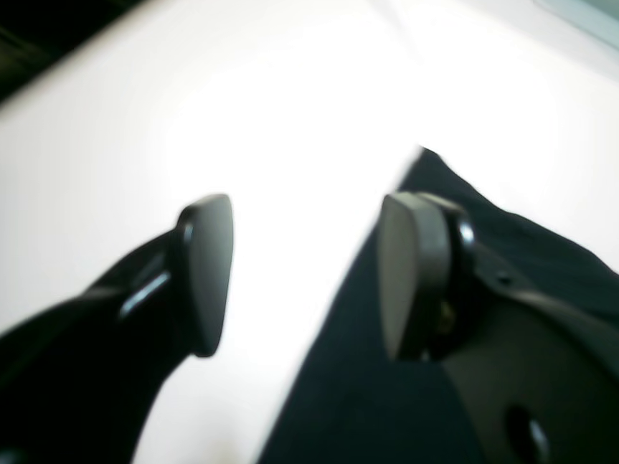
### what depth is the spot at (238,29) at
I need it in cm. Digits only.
39.1

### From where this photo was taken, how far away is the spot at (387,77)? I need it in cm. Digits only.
39.4

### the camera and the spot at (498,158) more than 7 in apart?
Yep.

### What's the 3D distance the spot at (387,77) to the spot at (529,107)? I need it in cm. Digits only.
15.4

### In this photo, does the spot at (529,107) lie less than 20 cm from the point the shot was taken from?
Nope.

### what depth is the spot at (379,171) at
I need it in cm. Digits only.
33.5

